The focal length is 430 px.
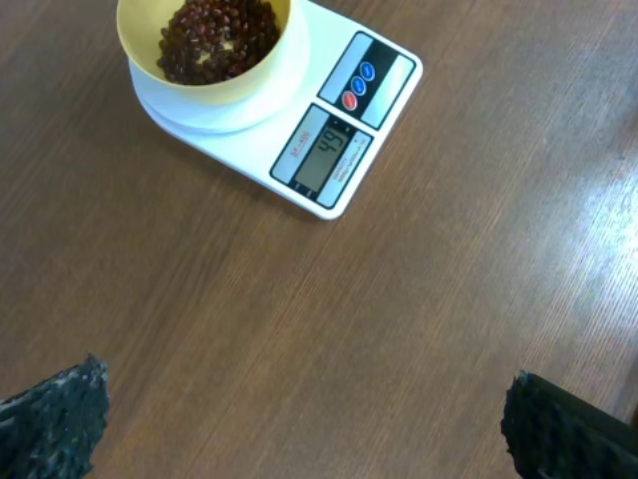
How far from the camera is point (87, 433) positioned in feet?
0.286

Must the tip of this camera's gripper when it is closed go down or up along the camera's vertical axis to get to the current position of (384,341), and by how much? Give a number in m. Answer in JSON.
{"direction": "down", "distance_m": 0.041}

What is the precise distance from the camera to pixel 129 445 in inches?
12.25

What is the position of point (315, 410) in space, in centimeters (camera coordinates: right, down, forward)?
(-0.3, 12.3, 31.0)

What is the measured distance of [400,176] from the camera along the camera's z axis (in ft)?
1.129

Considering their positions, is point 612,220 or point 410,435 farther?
point 612,220

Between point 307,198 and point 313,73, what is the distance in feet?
0.333

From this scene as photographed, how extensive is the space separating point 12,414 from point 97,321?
292 mm

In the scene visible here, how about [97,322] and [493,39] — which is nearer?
[97,322]

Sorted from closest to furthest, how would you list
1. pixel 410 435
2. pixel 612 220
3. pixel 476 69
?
pixel 410 435 < pixel 612 220 < pixel 476 69

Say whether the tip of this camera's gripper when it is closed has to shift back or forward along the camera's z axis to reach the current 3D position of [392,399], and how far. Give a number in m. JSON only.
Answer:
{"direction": "forward", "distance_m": 0.214}

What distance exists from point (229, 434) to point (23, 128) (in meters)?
0.313

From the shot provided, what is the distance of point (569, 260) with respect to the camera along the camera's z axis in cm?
32.5

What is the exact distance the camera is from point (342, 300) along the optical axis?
0.326 m

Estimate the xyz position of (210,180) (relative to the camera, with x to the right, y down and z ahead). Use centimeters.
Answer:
(-8.8, -4.8, 35.1)

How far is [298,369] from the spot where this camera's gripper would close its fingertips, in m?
0.230

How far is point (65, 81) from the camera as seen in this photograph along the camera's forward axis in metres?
0.378

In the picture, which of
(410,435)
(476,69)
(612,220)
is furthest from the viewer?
(476,69)

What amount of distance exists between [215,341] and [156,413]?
67mm

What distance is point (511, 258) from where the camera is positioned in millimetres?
326

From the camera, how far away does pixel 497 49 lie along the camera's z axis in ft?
1.193

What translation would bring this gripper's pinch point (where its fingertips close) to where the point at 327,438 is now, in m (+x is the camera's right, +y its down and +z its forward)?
(0.008, 0.108, 0.211)

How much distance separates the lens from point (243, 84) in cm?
29.1

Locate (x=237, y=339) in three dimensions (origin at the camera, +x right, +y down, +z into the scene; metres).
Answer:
(-0.062, 0.075, 0.323)

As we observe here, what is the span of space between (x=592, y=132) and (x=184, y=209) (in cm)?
33.3

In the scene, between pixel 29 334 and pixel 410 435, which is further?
pixel 29 334

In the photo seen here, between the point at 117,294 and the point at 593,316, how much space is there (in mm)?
359
